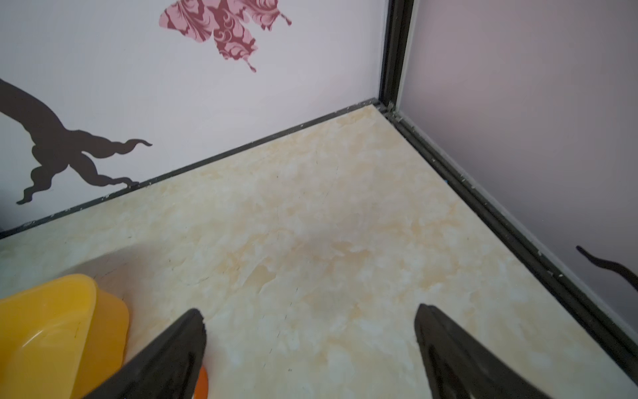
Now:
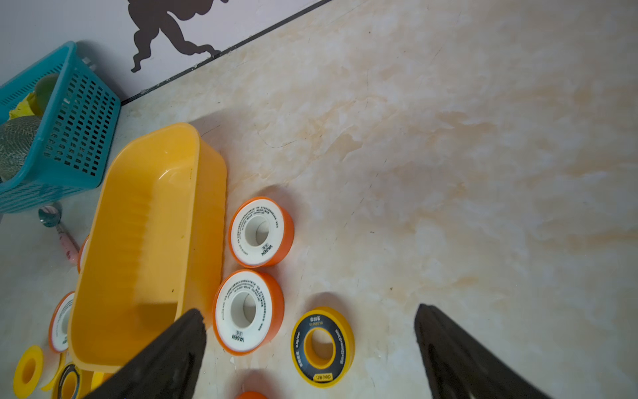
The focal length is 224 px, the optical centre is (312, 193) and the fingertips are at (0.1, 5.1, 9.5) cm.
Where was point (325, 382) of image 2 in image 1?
out of view
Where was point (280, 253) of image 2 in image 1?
out of view
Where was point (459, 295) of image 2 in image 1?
out of view
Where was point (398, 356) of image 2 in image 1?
out of view
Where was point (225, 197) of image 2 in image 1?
[122, 356]
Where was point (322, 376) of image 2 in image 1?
out of view
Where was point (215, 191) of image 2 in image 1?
[109, 352]
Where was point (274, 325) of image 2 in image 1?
out of view
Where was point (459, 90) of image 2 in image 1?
[344, 224]
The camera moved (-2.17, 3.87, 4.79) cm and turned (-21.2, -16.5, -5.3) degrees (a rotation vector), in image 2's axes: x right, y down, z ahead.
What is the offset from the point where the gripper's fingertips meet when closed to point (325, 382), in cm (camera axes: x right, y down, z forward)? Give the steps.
In image 1: out of view, so can't triangulate
Estimated depth ≈ 19.0 cm
Right of the camera ≈ 1.2 cm
Down from the camera ≈ 15.0 cm
From the fingertips = (right, down, depth) - fingertips = (1.2, 15.0, 19.0) - (0.1, 5.1, 9.5) = (1.1, 9.9, 9.5) cm
Would closing now pinch that exact spot? no
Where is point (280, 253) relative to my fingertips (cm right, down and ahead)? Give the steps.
In image 1: out of view, so can't triangulate
Estimated depth ≈ 23.9 cm
Right of the camera ≈ -3.4 cm
Down from the camera ≈ 6.1 cm
From the fingertips = (right, down, depth) - fingertips = (-3.4, 6.1, 23.9) - (0.1, 5.1, 9.5) = (-3.5, 1.0, 14.4) cm
Would closing now pinch that exact spot? no
